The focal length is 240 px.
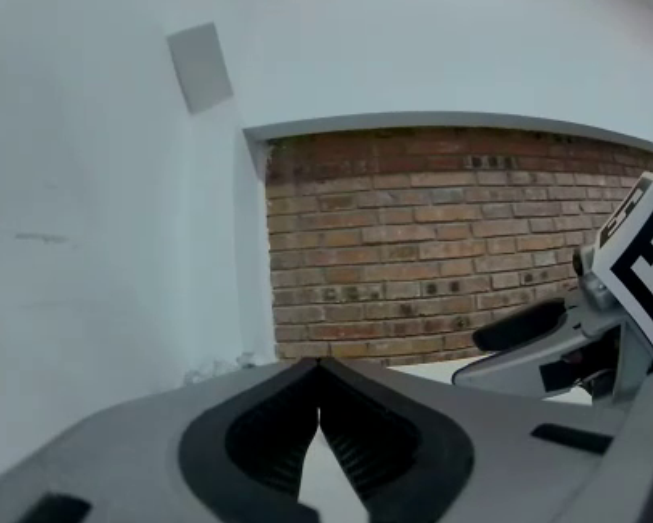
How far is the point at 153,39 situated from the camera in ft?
1.211

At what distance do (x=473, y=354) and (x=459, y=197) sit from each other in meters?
0.525

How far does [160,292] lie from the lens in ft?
1.566

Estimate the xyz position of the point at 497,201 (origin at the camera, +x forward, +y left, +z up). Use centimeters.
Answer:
(71.8, -58.9, 19.3)

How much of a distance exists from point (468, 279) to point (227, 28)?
1.058m

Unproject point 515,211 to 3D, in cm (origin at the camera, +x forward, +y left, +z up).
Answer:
(71.3, -66.0, 16.0)

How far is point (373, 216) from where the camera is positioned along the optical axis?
0.749 m

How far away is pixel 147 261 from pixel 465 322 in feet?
2.951

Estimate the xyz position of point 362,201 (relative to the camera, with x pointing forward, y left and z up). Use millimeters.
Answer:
(751, -117, 189)

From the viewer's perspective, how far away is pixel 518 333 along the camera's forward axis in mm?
193

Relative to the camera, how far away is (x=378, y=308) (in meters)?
0.747

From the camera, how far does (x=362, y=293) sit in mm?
751

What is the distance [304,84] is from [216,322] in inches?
28.02

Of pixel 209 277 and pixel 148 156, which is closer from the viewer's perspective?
pixel 148 156

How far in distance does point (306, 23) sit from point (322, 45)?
0.134 metres

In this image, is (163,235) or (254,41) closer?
(163,235)

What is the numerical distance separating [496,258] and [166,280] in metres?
0.962

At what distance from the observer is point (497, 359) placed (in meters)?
0.142

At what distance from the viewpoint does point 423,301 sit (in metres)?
0.737

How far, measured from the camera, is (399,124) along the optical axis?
66.9cm

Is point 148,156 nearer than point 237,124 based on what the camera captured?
Yes
